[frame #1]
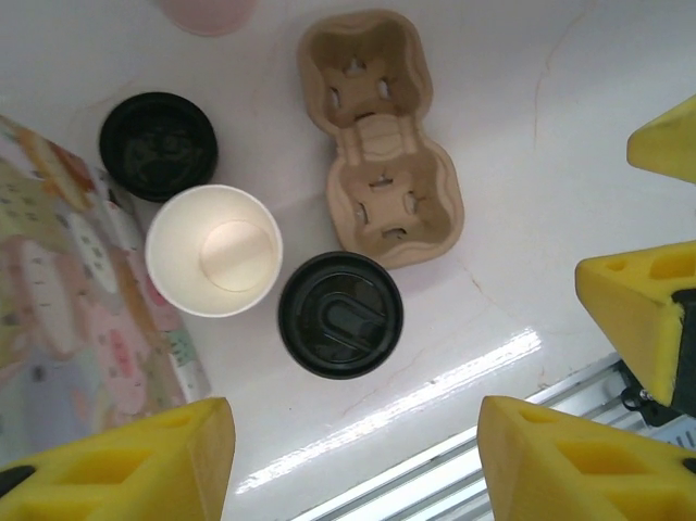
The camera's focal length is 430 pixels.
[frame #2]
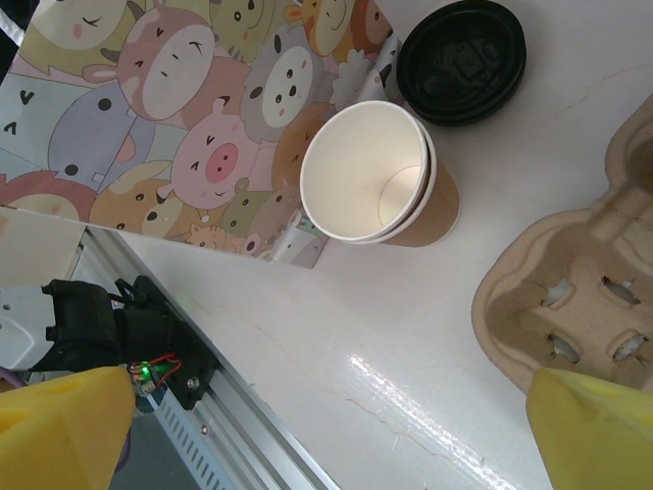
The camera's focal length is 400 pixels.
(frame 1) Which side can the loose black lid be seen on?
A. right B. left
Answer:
B
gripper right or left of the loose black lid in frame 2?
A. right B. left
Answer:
B
